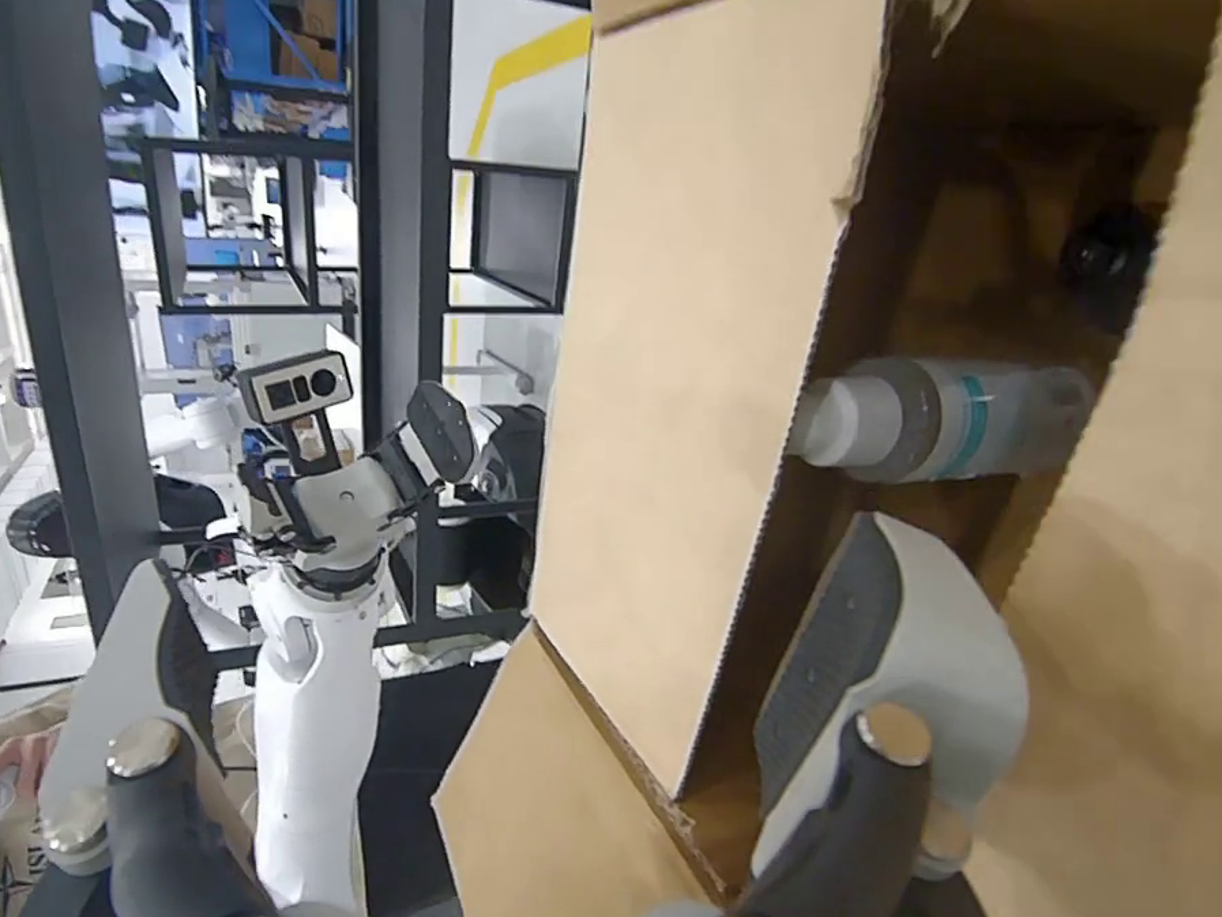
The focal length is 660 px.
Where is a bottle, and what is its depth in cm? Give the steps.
Location: (898, 420)
Edge pixels: (942, 360), (942, 478)
Span in pixels = 478 - 360 = 118 px
True span ≈ 3.5 cm
Distance from the camera = focal length × true span / span in pixels = 660 × 3.5 / 118 = 19.6 cm
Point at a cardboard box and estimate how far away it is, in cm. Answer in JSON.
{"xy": [1195, 865], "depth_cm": 8.2}
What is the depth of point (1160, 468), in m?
0.083
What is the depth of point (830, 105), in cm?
12.8
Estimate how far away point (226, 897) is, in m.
0.064
